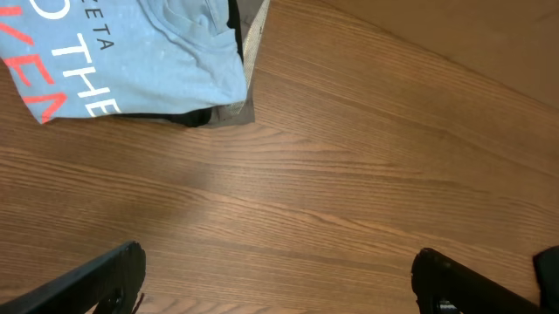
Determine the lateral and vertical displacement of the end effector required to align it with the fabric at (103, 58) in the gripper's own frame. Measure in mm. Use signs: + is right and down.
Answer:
[-187, -36]
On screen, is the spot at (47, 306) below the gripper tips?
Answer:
yes
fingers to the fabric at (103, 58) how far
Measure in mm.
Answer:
308
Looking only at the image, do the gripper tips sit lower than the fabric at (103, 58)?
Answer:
yes
